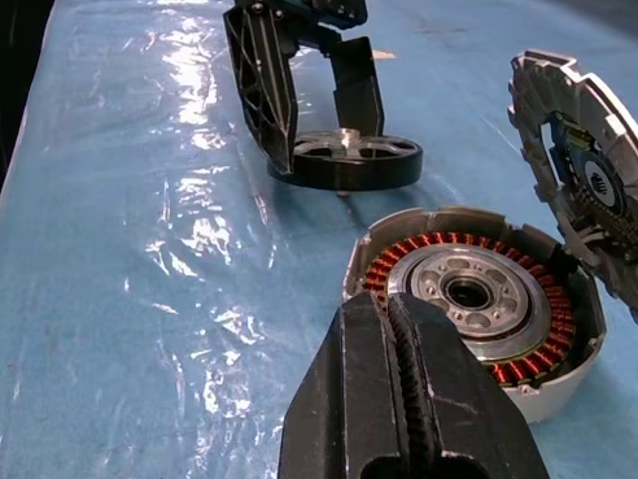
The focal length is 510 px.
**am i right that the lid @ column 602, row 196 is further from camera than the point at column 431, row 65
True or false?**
False.

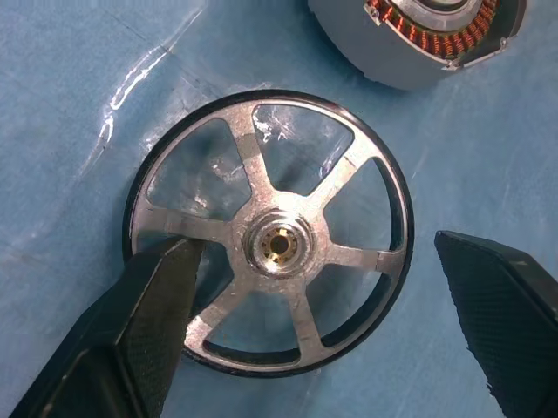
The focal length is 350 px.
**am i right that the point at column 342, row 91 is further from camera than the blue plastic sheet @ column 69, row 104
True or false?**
True.

